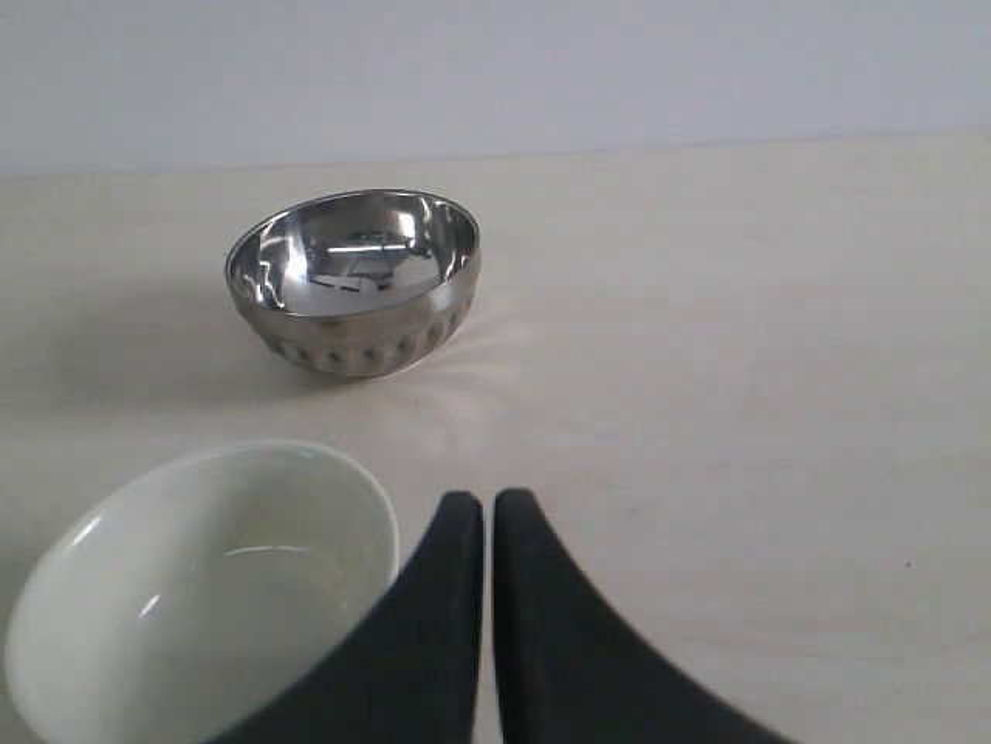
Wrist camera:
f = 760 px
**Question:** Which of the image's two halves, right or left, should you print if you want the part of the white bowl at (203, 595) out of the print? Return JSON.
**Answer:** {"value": "right"}

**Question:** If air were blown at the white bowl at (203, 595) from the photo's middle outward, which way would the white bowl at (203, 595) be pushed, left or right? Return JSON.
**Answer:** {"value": "left"}

